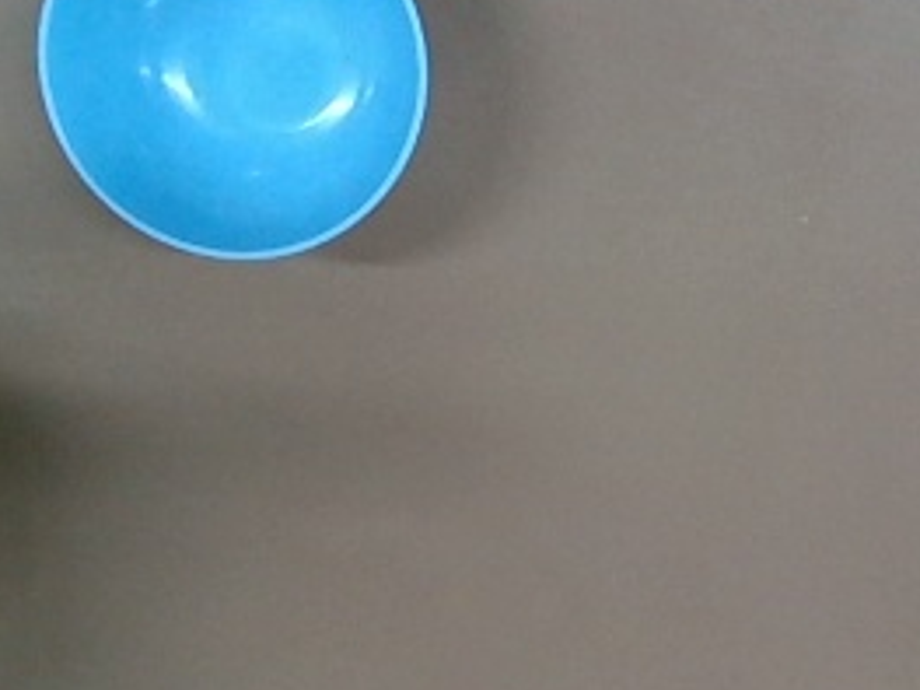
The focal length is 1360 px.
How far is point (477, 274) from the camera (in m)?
0.543
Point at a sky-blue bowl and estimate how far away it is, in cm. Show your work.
Location: (232, 29)
Edges: (40, 63), (425, 63)
Apparent span = 425 - 40 = 385 px
Real span ~ 13.2 cm
Depth = focal length * real span / apparent span = 1360 * 13.2 / 385 = 46.6 cm
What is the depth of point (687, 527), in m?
0.567
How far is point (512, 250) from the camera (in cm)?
54.1
